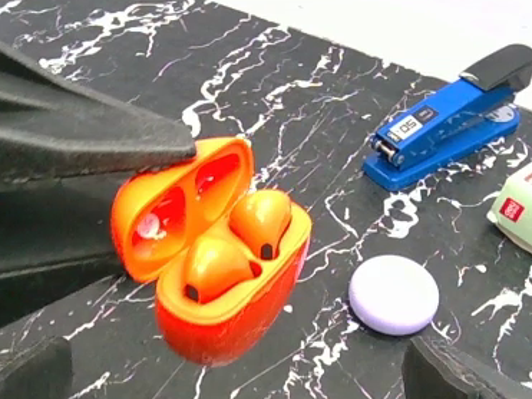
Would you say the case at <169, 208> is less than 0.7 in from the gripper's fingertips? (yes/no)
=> No.
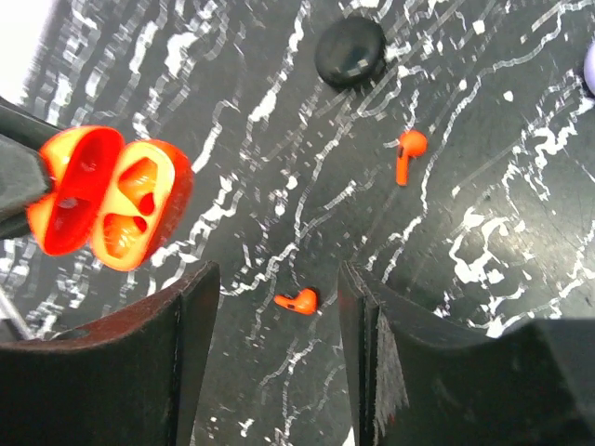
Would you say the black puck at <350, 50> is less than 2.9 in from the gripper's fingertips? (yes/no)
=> No.
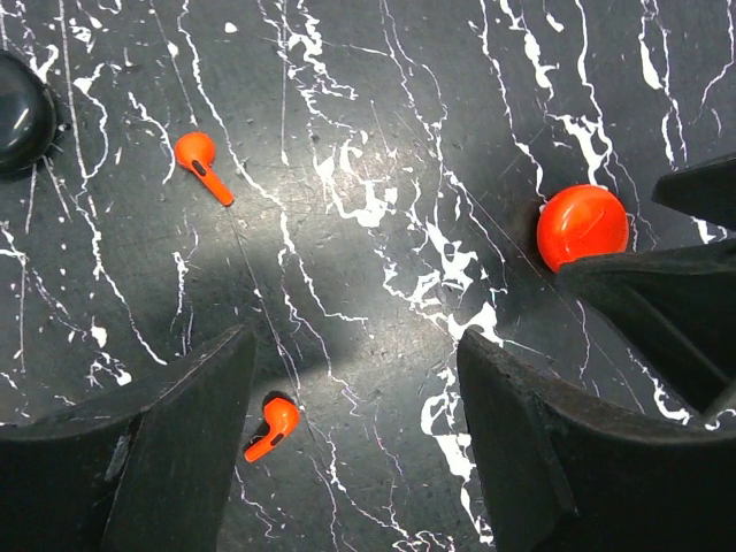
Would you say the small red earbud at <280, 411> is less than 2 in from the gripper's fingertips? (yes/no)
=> No.
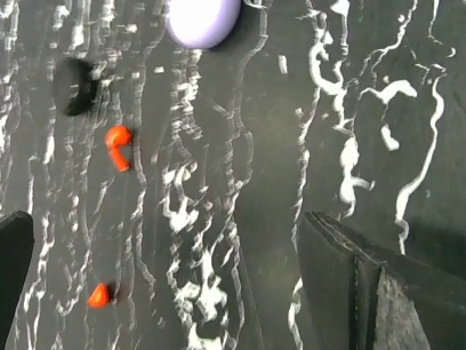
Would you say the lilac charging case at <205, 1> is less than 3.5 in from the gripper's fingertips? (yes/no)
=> No.
